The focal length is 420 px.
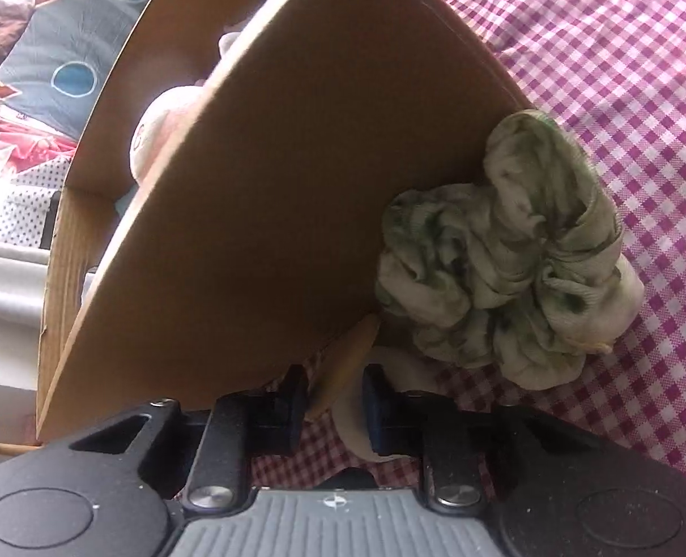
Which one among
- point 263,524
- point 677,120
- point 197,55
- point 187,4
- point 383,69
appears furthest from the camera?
point 197,55

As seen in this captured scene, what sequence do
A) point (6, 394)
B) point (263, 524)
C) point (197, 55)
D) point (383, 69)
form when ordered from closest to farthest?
point (263, 524) < point (383, 69) < point (197, 55) < point (6, 394)

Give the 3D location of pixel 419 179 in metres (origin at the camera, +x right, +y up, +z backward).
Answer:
(0.020, 0.026, -0.110)

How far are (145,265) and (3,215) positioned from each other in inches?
62.32

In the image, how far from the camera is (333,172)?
0.10m

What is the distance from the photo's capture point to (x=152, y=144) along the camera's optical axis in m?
0.23

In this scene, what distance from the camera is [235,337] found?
0.16 metres

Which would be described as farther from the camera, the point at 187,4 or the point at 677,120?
the point at 187,4

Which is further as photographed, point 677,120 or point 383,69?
point 677,120

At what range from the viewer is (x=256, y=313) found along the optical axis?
15.0 centimetres

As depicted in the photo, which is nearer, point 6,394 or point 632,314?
point 632,314

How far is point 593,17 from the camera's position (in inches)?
5.20

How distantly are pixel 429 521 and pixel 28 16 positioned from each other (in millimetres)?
1763

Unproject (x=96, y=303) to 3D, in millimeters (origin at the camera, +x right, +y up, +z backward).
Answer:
(-83, -9, -125)

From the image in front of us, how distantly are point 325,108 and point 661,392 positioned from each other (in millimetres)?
126

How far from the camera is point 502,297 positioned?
10.5 cm

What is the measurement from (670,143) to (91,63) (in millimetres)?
1989

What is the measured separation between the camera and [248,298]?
0.14 meters

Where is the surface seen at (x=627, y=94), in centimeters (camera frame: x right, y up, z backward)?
(10.7, 6.8, -12.1)

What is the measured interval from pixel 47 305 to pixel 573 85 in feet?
1.36

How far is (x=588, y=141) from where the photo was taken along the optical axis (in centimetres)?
13.2

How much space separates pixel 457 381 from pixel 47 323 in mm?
342

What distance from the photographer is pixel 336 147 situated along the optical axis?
95 millimetres
